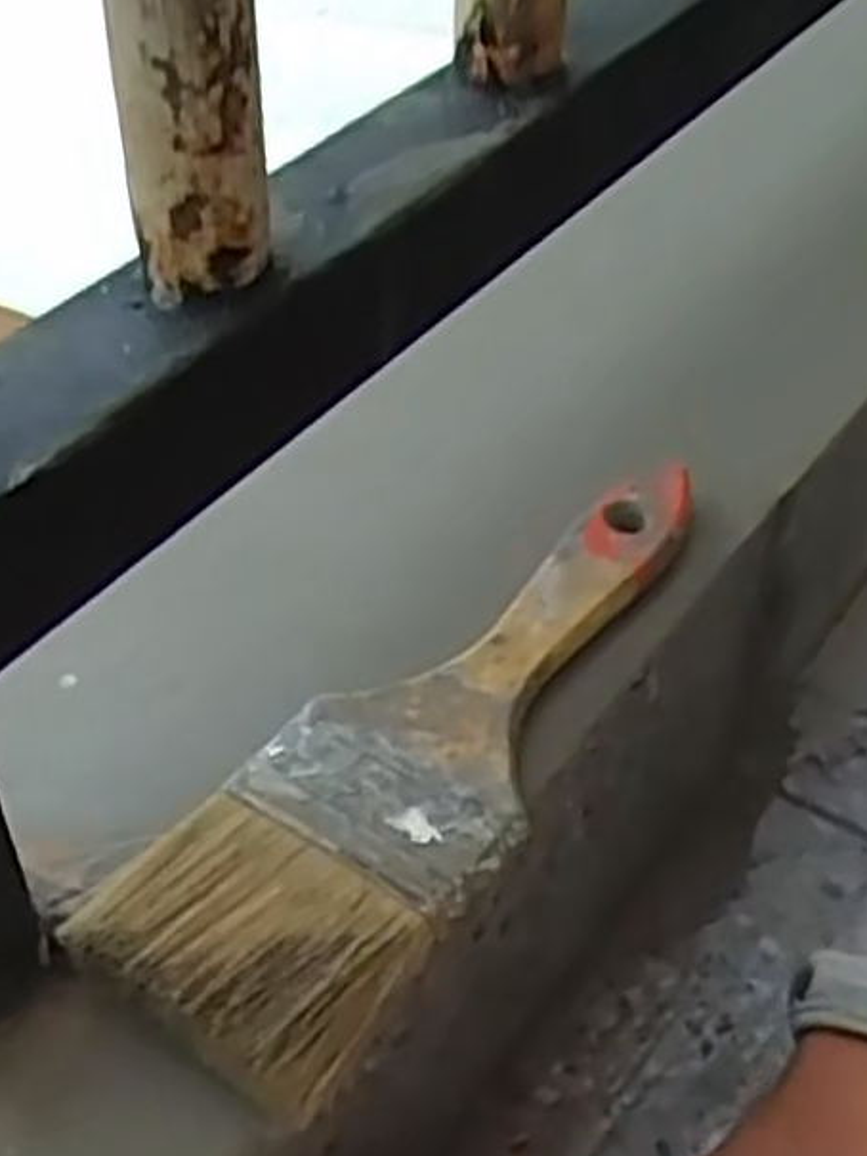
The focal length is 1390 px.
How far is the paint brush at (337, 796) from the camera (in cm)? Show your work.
Edges: (676, 465), (199, 1058)
Physical size parallel to the image plane ≈ 18.3 cm
Apparent size = √((676 - 199)² + (1058 - 465)²) = 761 px
Distance = focal length × physical size / apparent size = 1390 × 18.3 / 761 = 33.4 cm
